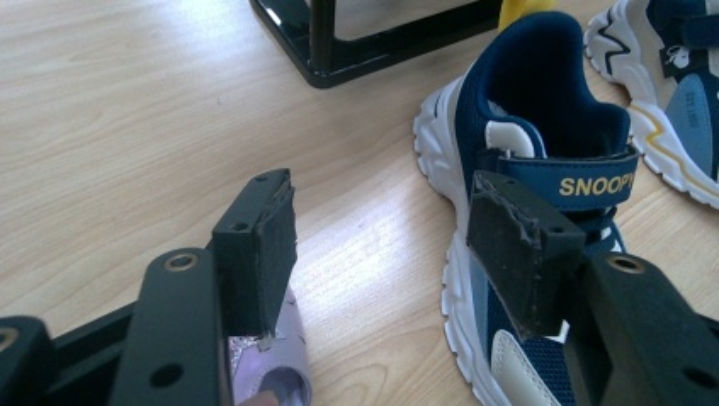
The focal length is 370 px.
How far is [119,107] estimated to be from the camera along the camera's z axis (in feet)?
0.821

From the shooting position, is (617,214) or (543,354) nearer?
(543,354)

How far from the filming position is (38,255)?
19.7cm

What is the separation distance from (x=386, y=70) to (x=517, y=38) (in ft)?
0.431

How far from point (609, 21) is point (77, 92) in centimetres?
42.7

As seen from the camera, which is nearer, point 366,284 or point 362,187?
point 366,284

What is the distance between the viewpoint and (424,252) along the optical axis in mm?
224

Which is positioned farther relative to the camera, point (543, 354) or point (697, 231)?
point (697, 231)

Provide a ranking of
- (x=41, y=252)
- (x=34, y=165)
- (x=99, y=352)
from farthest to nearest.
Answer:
(x=34, y=165) > (x=41, y=252) > (x=99, y=352)

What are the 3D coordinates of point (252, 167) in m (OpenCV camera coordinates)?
(-0.070, -0.023, 0.240)

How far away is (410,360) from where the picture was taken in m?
0.193

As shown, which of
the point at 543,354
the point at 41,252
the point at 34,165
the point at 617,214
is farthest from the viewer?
the point at 617,214

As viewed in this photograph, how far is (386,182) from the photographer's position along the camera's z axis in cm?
24.6

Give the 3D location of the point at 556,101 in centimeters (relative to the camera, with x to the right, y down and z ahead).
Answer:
(10.9, -5.7, 20.4)

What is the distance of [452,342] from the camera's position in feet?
0.639

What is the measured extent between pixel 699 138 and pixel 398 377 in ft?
0.845

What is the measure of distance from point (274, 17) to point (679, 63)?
0.300 metres

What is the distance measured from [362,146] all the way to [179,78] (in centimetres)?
14.6

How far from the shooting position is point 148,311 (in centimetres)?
6.1

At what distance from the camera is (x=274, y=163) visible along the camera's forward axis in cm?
24.3

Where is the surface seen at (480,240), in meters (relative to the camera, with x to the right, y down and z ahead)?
(0.034, 0.010, 0.103)

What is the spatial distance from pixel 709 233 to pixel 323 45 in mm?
298

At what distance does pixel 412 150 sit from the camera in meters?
0.261
